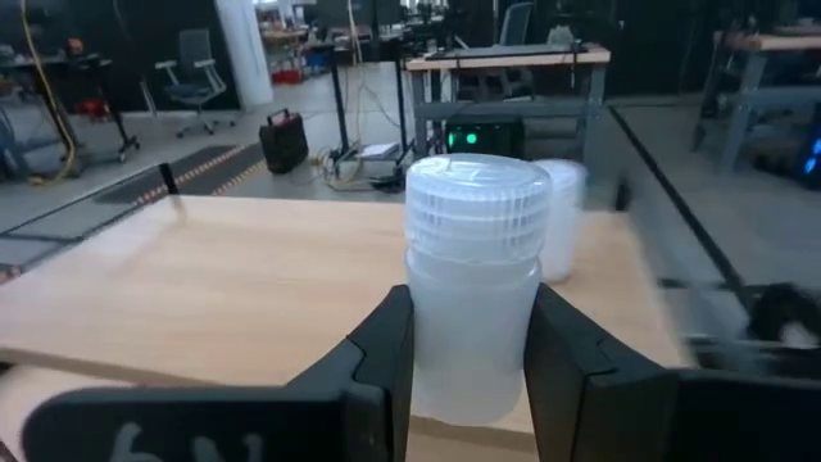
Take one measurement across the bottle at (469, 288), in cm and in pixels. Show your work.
Actual size ≈ 2.8 cm
Endpoints: (408, 285), (534, 293)
Apparent size = sqrt((534 - 408)^2 + (293 - 285)^2) = 126 px
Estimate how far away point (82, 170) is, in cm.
358.5
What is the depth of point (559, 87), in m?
2.736
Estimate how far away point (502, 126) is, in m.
2.483
